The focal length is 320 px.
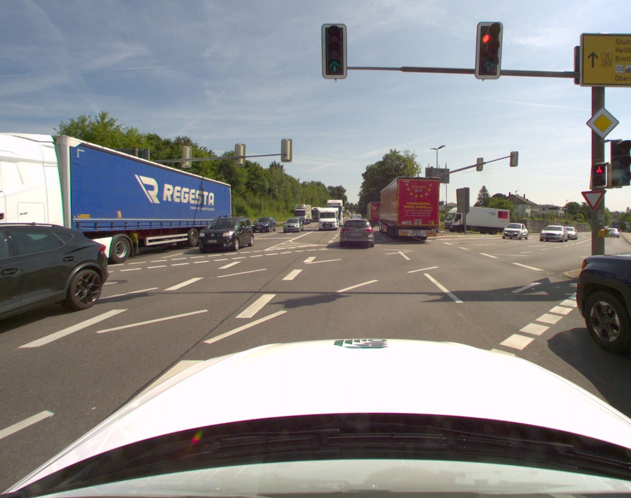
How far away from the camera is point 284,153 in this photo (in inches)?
728

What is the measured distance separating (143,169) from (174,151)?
166ft

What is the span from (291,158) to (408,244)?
27.1ft

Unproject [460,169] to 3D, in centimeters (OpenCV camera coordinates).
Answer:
(1197, -637, 2496)

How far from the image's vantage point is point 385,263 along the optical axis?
1071cm

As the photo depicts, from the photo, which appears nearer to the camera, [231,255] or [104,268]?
[104,268]

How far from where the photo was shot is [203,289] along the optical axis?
736 centimetres

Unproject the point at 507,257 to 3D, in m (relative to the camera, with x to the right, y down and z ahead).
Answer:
(7.74, 0.35, 12.28)

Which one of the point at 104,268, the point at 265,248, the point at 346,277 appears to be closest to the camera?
the point at 104,268

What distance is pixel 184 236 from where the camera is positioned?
18.7 m

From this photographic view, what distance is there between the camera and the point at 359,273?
8.70m

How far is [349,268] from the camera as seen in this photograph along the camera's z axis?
959 centimetres

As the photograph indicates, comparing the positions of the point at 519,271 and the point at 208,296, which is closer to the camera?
the point at 208,296

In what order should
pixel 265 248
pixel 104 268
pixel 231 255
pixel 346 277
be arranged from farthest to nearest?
pixel 265 248
pixel 231 255
pixel 346 277
pixel 104 268

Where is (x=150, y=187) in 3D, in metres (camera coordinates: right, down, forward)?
(-6.92, -2.64, 14.65)

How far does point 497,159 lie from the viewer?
21.3 m

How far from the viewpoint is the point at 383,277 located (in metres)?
8.15

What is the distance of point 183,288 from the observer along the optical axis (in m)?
7.73

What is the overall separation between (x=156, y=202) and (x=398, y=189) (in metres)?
12.2

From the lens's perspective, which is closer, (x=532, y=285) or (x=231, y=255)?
(x=532, y=285)

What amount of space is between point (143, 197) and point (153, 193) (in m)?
0.88

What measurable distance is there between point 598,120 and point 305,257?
9.63 metres

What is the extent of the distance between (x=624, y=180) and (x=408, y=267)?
19.2 feet
